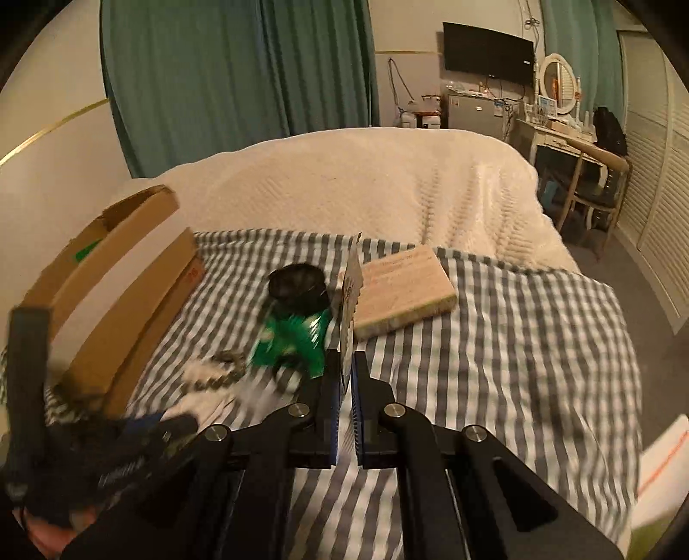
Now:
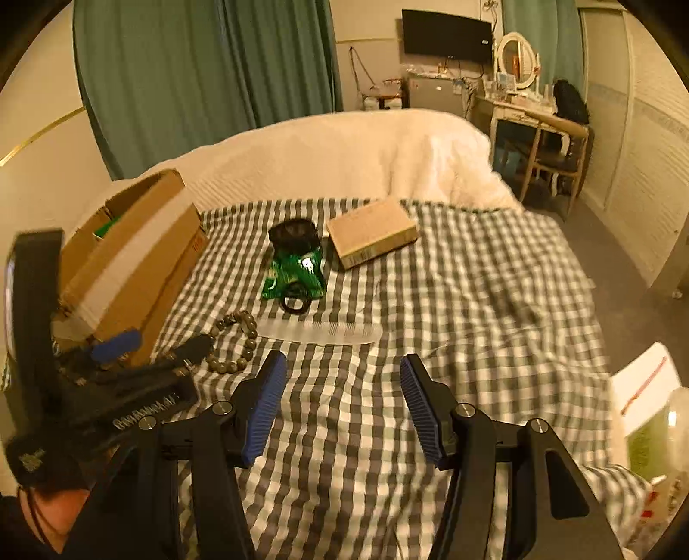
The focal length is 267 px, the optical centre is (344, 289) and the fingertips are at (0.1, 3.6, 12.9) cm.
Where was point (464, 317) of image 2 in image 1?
[497, 425]
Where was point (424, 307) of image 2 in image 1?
[451, 408]
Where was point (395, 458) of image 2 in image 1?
out of view
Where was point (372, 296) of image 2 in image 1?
[387, 382]
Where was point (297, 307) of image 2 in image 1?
[292, 384]
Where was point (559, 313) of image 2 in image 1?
[606, 426]
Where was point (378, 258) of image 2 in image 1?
[402, 330]
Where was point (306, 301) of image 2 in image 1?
[304, 378]
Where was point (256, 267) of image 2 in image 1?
[251, 318]
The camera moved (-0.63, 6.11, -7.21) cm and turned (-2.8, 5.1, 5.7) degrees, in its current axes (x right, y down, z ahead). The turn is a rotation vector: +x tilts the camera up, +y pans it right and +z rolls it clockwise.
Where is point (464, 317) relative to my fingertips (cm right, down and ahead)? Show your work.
In image 1: (497, 425)
Lens distortion: too large to triangulate
Depth by eye: about 25.8 cm
Right of the camera: about 12.6 cm
Down from the camera: about 2.9 cm
Offset = (right, down, depth) - fingertips = (12.6, 2.9, 25.8) - (0.1, 3.6, 12.9) = (12.5, -0.7, 12.9) cm
If I closed now, would that point be between the fingertips? no
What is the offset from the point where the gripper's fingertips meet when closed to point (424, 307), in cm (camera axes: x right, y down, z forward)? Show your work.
In image 1: (451, 408)
Lens distortion: too large to triangulate
Depth by eye: about 27.4 cm
Right of the camera: about 8.5 cm
Down from the camera: about 2.0 cm
Offset = (right, down, depth) - fingertips = (8.5, 2.0, 27.4) - (0.1, 3.6, 12.9) = (8.4, -1.6, 14.5) cm
If I closed now, would that point be between the fingertips? no
